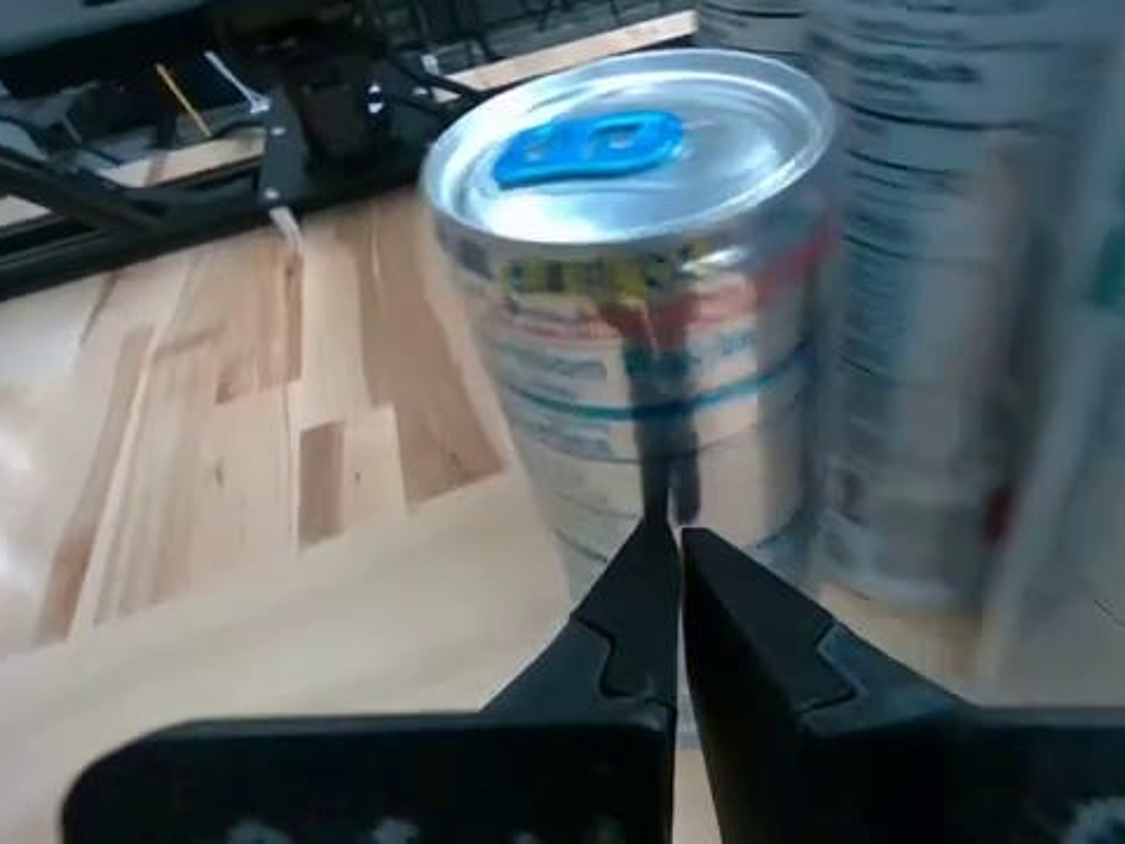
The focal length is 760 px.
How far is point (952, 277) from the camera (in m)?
0.117
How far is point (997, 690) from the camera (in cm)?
16.7
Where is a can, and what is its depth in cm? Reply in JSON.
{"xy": [631, 191], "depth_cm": 9.0}
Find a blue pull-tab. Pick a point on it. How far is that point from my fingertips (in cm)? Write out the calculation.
Where the fingertips would meet: at (695, 552), depth ≈ 10.9 cm
Blue pull-tab: at (610, 144), depth ≈ 9.7 cm
Ahead = object depth - fingertip depth = 9.7 - 10.9 = -1.2 cm
Right of the fingertips ≈ -1.2 cm
Down from the fingertips ≈ -5.4 cm
Straight-line distance = √(ahead² + right² + down²) = √((-1.2)² + (-1.2)² + (-5.4)²) = 5.7 cm
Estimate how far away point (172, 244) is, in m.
0.490
